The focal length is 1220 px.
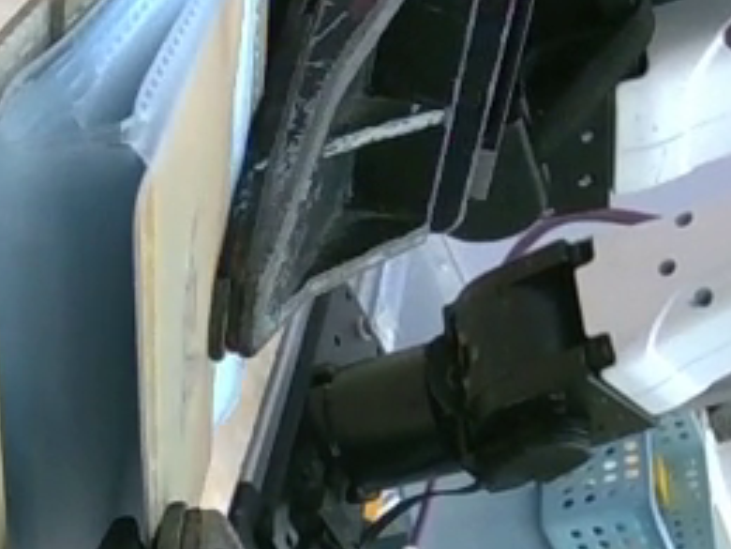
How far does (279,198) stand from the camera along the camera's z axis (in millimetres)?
179

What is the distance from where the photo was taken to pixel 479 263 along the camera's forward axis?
35.14 inches

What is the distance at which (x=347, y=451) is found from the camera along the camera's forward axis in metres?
0.559

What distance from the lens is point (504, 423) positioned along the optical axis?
519 millimetres

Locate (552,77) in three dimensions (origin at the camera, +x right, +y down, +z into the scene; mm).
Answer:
(48, -52, 343)

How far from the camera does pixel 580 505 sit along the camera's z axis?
2.950ft

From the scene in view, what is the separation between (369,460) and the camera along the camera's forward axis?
558mm

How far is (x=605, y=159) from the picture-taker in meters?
0.363

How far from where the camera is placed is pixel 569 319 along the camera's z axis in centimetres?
51.1

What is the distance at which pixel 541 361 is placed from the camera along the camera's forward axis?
511 millimetres
